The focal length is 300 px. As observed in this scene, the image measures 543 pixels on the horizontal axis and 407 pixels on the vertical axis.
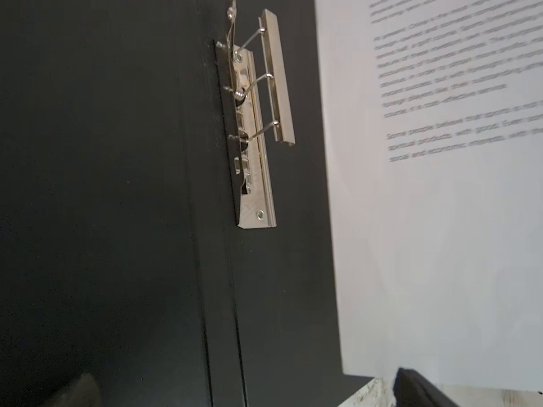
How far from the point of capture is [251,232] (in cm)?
15.5

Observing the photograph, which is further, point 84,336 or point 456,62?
point 456,62

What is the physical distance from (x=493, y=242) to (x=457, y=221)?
14 mm

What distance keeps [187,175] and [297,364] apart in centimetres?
11.0

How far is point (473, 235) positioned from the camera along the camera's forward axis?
133 mm

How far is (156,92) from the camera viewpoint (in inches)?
5.08

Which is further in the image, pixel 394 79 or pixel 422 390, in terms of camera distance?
pixel 394 79

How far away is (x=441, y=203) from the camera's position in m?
0.139

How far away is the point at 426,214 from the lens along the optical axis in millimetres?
141

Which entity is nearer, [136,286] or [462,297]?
[136,286]

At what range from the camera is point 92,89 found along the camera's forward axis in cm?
10.9

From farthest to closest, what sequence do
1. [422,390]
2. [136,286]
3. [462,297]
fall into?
[462,297] → [136,286] → [422,390]

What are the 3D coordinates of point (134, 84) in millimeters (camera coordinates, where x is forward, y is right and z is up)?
(122, -57, 46)

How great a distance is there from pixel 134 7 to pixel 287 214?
12.0 cm

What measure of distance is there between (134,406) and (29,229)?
65 millimetres

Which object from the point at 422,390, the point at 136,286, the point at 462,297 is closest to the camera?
the point at 422,390

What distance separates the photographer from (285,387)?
0.152 meters

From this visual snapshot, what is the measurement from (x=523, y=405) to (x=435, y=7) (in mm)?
609

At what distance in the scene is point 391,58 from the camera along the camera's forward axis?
0.504 ft

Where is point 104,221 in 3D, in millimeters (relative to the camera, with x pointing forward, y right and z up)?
(102, -60, -6)

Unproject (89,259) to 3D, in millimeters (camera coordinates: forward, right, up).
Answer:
(96, -62, -18)

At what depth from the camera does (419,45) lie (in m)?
0.150

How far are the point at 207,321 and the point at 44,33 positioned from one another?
0.118m
